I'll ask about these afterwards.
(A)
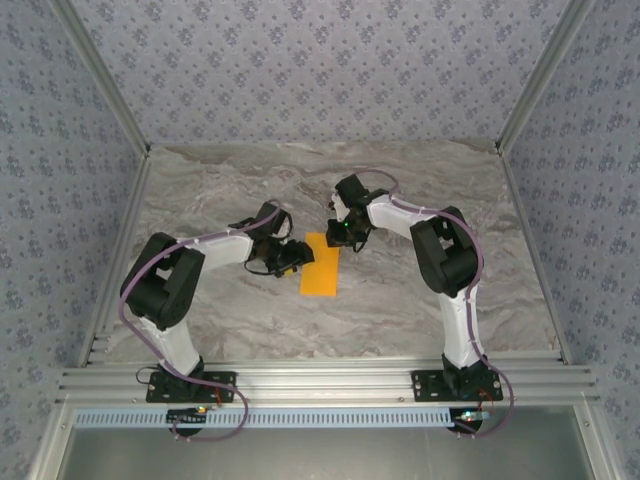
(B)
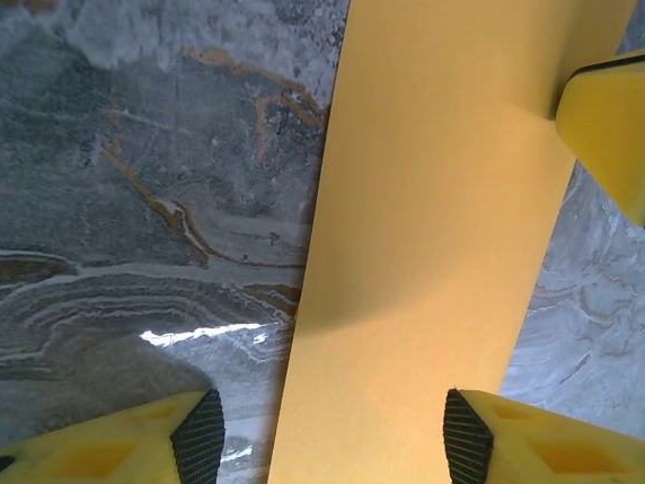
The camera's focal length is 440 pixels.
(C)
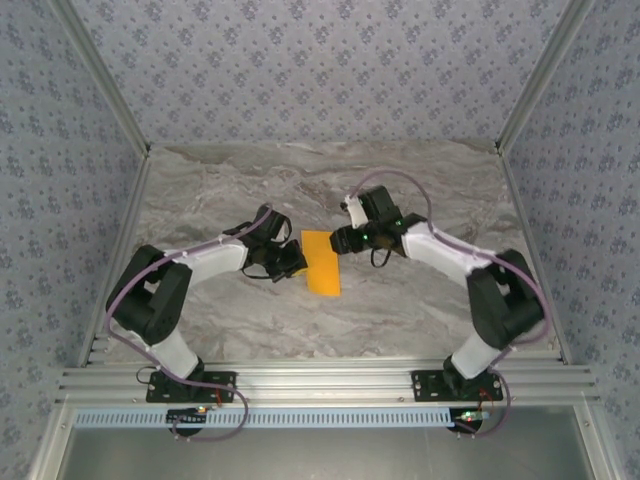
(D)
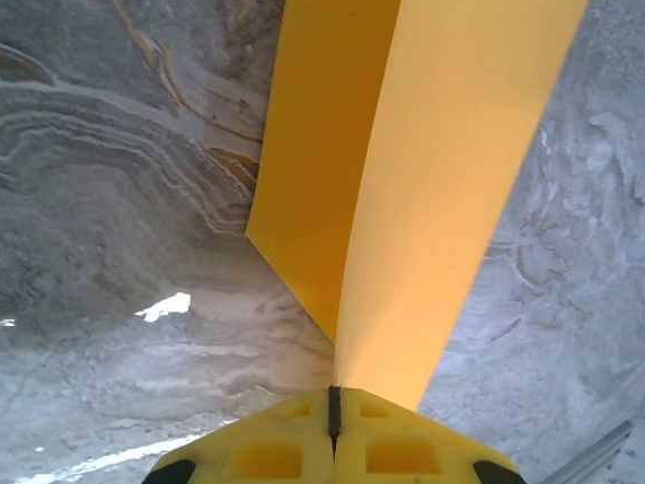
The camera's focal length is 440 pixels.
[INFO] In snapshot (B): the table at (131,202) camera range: 3 in
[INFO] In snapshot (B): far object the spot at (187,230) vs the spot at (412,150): the spot at (412,150)
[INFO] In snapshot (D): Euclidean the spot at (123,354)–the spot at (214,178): 2 in
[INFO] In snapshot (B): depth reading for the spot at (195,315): 3 in
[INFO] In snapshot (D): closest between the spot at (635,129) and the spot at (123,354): the spot at (123,354)
